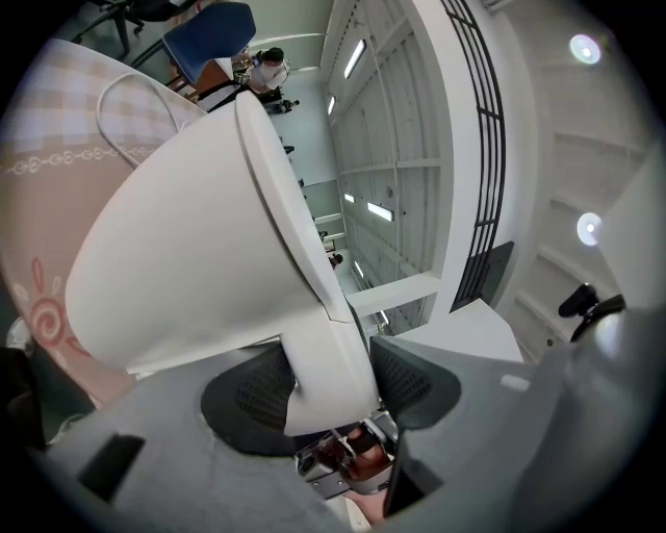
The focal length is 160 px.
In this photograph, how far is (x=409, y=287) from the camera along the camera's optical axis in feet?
6.349

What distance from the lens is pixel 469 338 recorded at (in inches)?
76.35

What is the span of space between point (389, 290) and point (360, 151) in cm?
387.0

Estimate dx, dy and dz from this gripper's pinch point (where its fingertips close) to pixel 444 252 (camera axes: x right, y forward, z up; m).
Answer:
(1.369, 1.600, 0.188)

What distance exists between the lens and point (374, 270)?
4.777 meters

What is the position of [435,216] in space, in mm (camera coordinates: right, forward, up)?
(1486, 2012, 692)

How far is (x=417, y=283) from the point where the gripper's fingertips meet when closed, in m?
2.192

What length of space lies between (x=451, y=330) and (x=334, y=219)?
419.8 centimetres

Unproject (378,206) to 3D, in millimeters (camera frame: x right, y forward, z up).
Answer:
(920, 3076, 1172)

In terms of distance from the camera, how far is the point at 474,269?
7.454ft

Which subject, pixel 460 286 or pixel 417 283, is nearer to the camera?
pixel 417 283

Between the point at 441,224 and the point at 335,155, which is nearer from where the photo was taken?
the point at 441,224

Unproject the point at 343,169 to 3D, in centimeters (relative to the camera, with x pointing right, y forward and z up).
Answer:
(33.2, 462.9, 304.6)

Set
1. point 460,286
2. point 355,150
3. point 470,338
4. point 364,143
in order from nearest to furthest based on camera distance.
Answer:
point 470,338 → point 460,286 → point 364,143 → point 355,150

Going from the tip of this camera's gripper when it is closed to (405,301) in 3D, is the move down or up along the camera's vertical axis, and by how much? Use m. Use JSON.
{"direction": "down", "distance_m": 0.456}

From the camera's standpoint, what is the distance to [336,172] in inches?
197.83

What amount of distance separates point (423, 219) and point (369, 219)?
2.138 meters

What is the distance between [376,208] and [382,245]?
108.5cm

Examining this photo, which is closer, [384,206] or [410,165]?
[410,165]

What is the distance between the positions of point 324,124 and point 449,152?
4847mm

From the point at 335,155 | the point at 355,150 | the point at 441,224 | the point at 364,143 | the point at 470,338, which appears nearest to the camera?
the point at 441,224

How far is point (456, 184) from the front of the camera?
1291mm

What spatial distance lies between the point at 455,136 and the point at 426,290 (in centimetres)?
184.9

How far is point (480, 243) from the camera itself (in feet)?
6.611

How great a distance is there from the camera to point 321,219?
15.928 ft

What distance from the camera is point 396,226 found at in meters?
3.053
